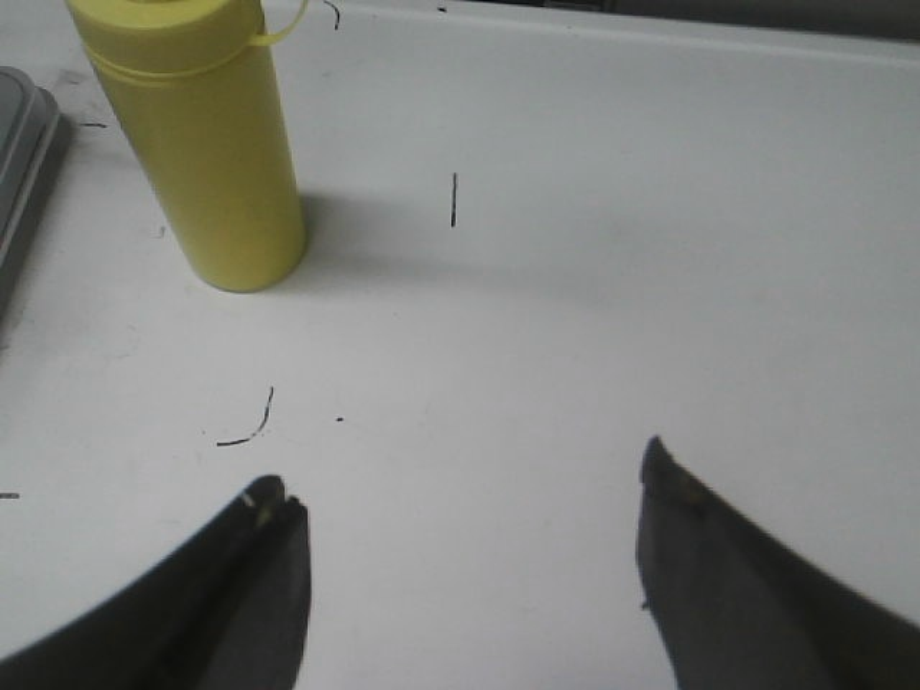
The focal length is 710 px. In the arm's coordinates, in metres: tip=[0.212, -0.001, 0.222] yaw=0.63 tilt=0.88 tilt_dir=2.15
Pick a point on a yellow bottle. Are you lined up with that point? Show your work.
Yellow bottle: at (183, 65)
Going straight down, the gripper lands at: (445, 652)
Error right in the image ≈ -0.089 m
Error up in the image ≈ 0.164 m
Image right, in the arm's axes = (cos(yaw), sin(yaw)) = (cos(0.63), sin(0.63)) = (0.808, 0.589)
Image up, in the arm's axes = (-sin(yaw), cos(yaw)) = (-0.589, 0.808)
Move = error right × image right + error up × image up = -0.089 × (0.808, 0.589) + 0.164 × (-0.589, 0.808) = (-0.169, 0.080) m
New position = tip + move = (0.212, -0.001) + (-0.169, 0.080) = (0.043, 0.079) m
Distance to move = √((-0.169)² + 0.080²) = 0.187 m
Lined up (within 0.02 m)? 0.187 ≥ 0.02, so no
